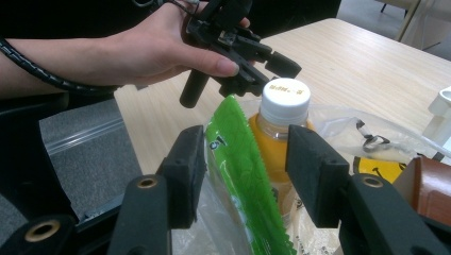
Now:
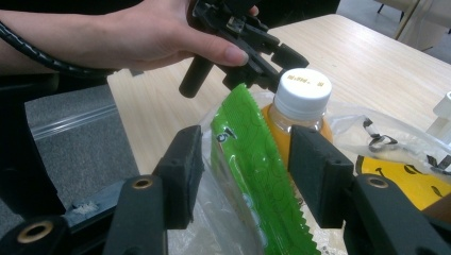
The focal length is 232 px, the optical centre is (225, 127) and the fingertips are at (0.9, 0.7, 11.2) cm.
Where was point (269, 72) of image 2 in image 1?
[261, 80]
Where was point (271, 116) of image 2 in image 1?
[259, 123]
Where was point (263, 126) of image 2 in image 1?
[248, 133]
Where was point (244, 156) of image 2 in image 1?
[232, 161]
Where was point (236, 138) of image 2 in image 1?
[226, 145]
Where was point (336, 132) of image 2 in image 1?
[329, 134]
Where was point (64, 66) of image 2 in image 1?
[72, 85]
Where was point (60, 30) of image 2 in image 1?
[67, 54]
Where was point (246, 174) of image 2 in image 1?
[234, 177]
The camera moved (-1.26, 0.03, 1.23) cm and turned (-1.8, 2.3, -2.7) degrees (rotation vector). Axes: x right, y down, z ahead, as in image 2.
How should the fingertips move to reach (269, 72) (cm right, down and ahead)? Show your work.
In image 1: (261, 80)
Lens distortion: small
Without the rotation = (261, 80) rotated by (1.8, -2.3, 2.7) degrees = (254, 74)
Shift in x = 254 - 269 = -15 px
Pixels from centre = 254 - 225 = 29 px
Depth = (focal length * move right - pixels from centre * move ahead) / shift = (232 * (-1.26) - 29 * 1.23) / (-15) = (-292.32 - 35.67) / (-15) = -327.99 / (-15) = 21.9 cm
Right of the camera = (x - centre x) * depth / focal length = (269 - 225) * 21.9 / 232 = 4.2 cm
Down from the camera = (y - centre y) * depth / focal length = (72 - 127) * 21.9 / 232 = -5.2 cm
From the fingertips = (right, down, depth) - fingertips = (4.2, -5.2, 21.9) - (0.9, 0.7, 11.2) = (3.3, -5.9, 10.7) cm
Would closing now pinch that exact spot? no
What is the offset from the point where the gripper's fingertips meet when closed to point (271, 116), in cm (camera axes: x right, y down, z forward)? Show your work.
In image 1: (259, 123)
Lens distortion: small
Without the rotation = (259, 123) rotated by (1.8, -2.3, 2.7) degrees = (250, 117)
Shift in x = 250 - 271 = -21 px
Pixels from centre = 250 - 225 = 25 px
Depth = (focal length * move right - pixels from centre * move ahead) / shift = (232 * (-1.26) - 25 * 1.23) / (-21) = (-292.32 - 30.75) / (-21) = -323.07 / (-21) = 15.4 cm
Right of the camera = (x - centre x) * depth / focal length = (271 - 225) * 15.4 / 232 = 3.1 cm
Down from the camera = (y - centre y) * depth / focal length = (116 - 127) * 15.4 / 232 = -0.7 cm
From the fingertips = (right, down, depth) - fingertips = (3.1, -0.7, 15.4) - (0.9, 0.7, 11.2) = (2.2, -1.4, 4.2) cm
Would closing now pinch that exact spot? no
